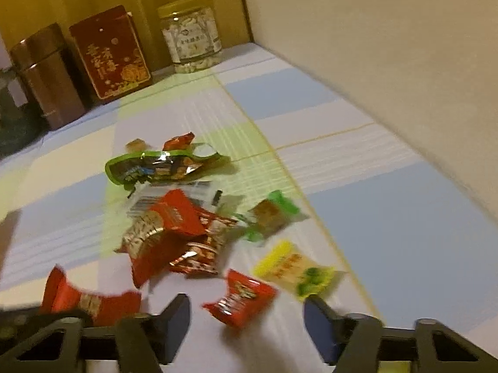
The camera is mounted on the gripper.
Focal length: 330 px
(1) If this shot were printed on clear film and looked at from the front, would the green packet at (154, 166) appear on the left or right of the yellow packet at (284, 266)?
[1] left
[2] right
Solution: 1
(2) After trading the spots of the yellow packet at (284, 266) and the green packet at (154, 166), which way would the green packet at (154, 166) have moved in the picture, left or right?
[1] left
[2] right
Solution: 2
(3) If they were matching objects, which would take up more pixels in this wrist-camera shot, the green packet at (154, 166) or the yellow packet at (284, 266)?
[1] the yellow packet
[2] the green packet
Solution: 1
